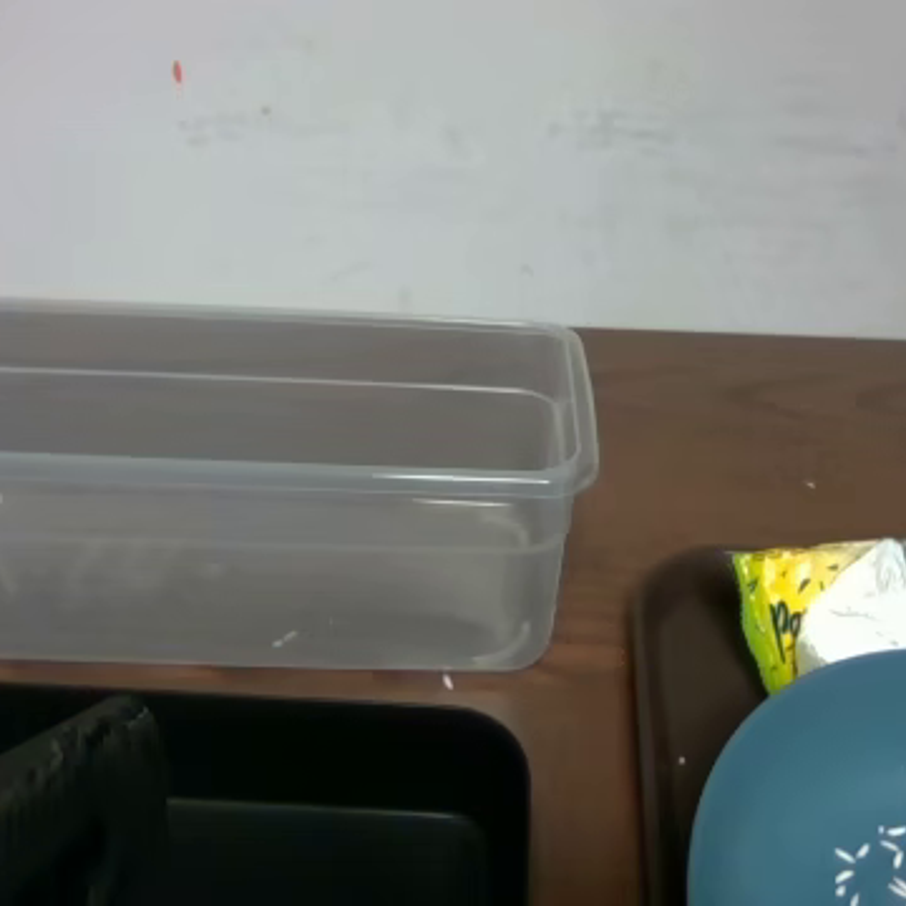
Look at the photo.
What distance is the large blue bowl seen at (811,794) from the camera at? Answer in cm.
Around 25.7 cm.

Operator here: in the gripper camera, should I jog up or down to aim at the large blue bowl?
That's a move down.

For the large blue bowl, what's the left/right correction for the gripper? Answer in cm.
I'd say 8.7 cm to the right.

